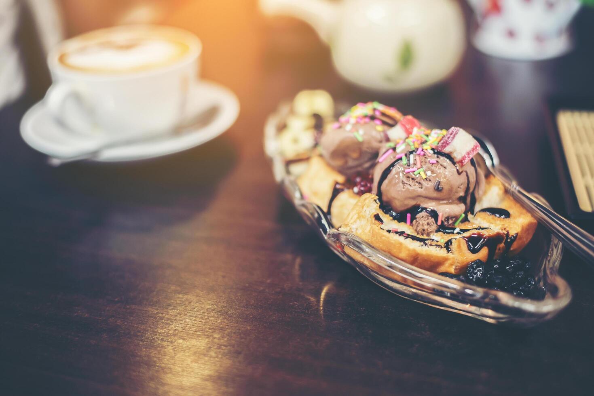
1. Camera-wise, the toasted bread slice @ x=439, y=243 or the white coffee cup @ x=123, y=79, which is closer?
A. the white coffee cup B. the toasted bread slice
B
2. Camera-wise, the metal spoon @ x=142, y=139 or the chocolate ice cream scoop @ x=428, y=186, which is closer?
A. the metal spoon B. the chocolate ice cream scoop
B
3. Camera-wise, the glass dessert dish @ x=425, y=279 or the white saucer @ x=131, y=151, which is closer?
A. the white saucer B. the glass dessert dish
B
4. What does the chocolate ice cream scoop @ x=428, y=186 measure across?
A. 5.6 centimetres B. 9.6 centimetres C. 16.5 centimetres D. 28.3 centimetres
A
